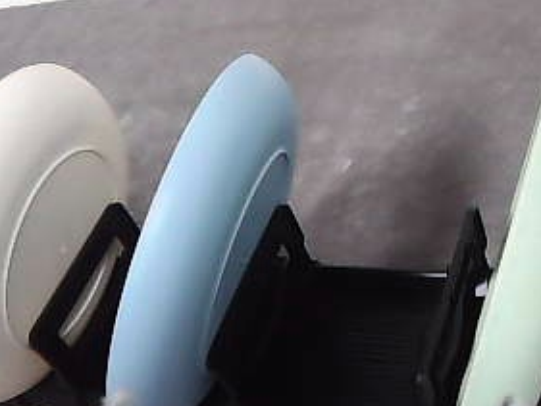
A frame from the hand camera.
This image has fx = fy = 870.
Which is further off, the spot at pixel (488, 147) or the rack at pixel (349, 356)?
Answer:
spot at pixel (488, 147)
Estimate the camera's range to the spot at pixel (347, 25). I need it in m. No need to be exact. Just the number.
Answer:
0.72
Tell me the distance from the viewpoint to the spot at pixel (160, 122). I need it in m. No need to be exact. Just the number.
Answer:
0.72
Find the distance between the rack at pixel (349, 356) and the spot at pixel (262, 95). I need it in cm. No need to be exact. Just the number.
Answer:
17
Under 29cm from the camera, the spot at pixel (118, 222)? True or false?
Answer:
False.
